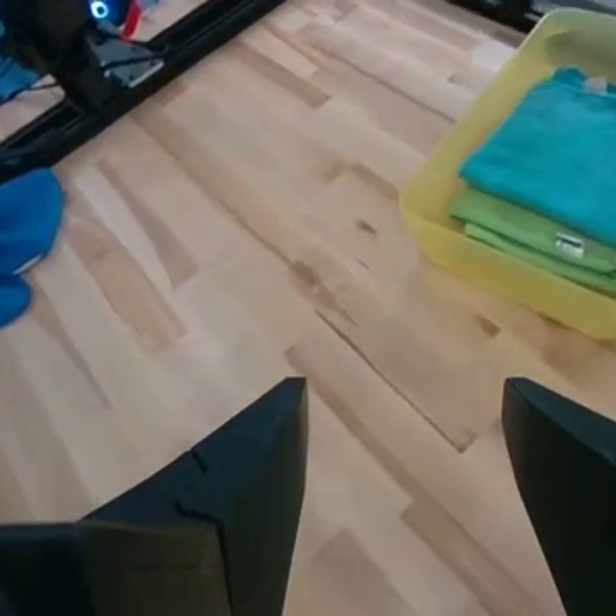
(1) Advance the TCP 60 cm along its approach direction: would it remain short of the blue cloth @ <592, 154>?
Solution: No.
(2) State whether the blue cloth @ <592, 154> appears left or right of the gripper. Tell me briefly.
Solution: Hmm, right.
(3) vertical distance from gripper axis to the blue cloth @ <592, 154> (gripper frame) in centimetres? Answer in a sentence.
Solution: That's 1.4 cm up, gripper frame.
